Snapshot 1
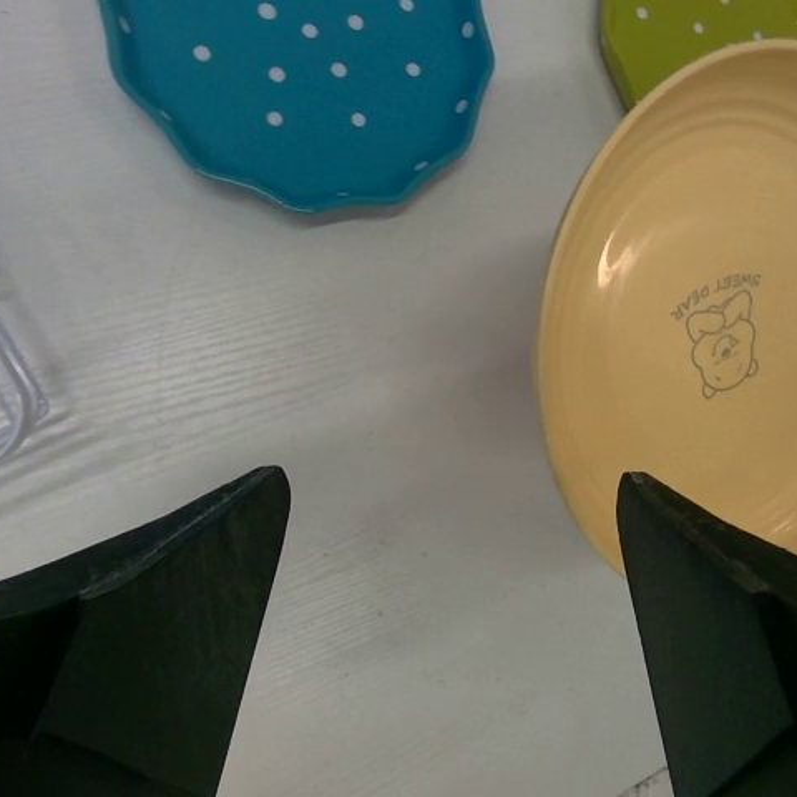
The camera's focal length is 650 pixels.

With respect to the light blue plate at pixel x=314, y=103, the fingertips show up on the right side of the frame.
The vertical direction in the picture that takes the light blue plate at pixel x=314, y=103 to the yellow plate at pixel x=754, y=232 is down.
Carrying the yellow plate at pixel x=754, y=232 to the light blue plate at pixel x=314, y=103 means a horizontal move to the left in the frame.
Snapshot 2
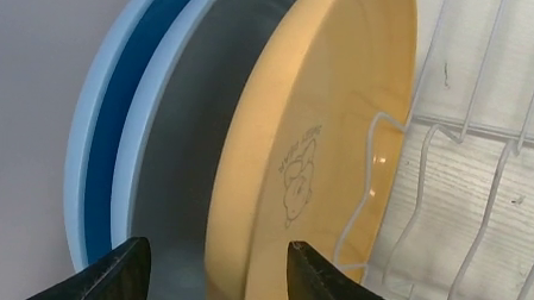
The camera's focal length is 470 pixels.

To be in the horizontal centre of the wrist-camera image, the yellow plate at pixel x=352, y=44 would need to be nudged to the left.
